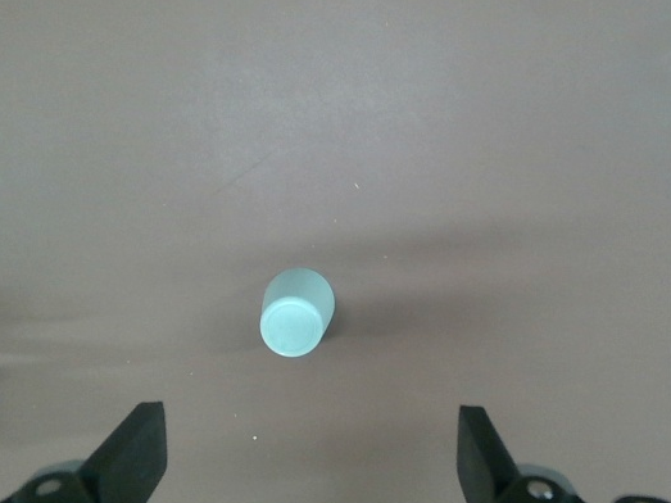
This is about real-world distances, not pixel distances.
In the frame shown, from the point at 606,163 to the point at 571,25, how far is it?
0.14m

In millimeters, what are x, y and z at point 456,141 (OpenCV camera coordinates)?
(123, -112, 498)

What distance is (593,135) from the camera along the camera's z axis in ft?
1.62

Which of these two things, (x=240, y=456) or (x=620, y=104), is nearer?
(x=620, y=104)

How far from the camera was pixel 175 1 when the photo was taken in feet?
1.57

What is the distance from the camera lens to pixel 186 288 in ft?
1.73

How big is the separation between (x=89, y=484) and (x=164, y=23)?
472 millimetres

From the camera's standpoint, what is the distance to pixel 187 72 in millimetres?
491

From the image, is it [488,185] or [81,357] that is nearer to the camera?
[488,185]

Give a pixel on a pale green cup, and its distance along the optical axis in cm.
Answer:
[297, 313], 44.0 cm

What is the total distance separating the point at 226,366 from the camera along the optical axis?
543mm

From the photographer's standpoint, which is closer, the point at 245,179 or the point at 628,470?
the point at 245,179

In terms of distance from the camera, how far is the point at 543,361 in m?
0.54

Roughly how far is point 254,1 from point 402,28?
0.482 feet

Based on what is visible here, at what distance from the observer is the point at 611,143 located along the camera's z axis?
1.626 feet

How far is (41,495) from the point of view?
0.10 meters

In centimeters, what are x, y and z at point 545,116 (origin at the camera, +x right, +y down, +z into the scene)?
(21.4, -13.7, 49.2)

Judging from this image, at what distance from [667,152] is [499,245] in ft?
0.65
